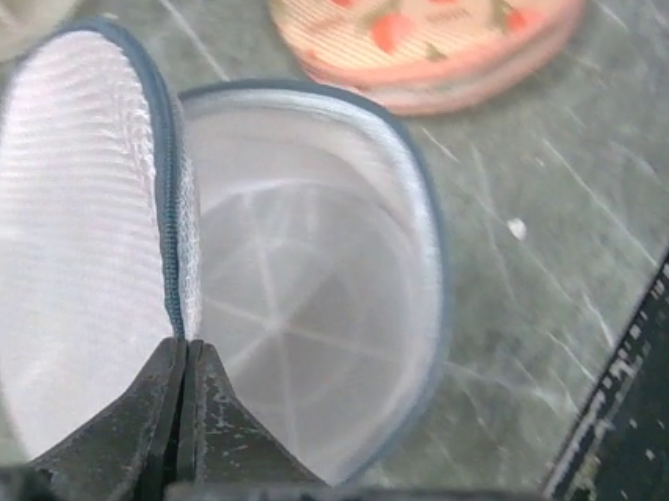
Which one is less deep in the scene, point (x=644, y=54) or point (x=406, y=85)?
Point (x=406, y=85).
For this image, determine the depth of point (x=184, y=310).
14.1cm.
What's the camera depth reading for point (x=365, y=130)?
23.3cm.
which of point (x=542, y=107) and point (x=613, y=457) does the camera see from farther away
Point (x=542, y=107).
